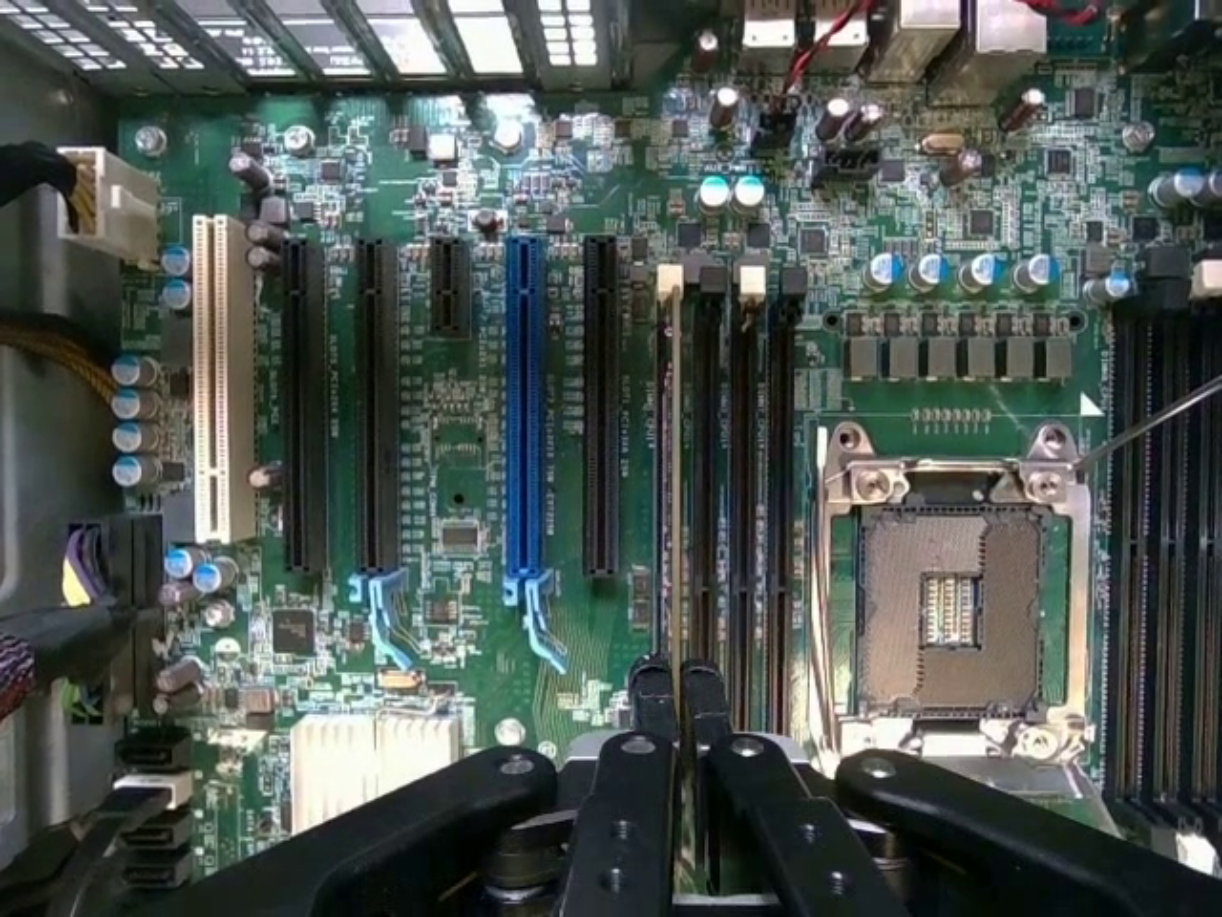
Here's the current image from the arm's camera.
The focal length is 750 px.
Camera distance of the small white clip near column 669, row 281 (cm)? Leave out the unit. 19
How much is the width of the empty processor socket near column 949, row 608 (cm)? Leave out the unit. 5
How far is the small white clip near column 669, row 281 to the green motherboard near column 461, row 480 (cm)? Leave out the unit. 8
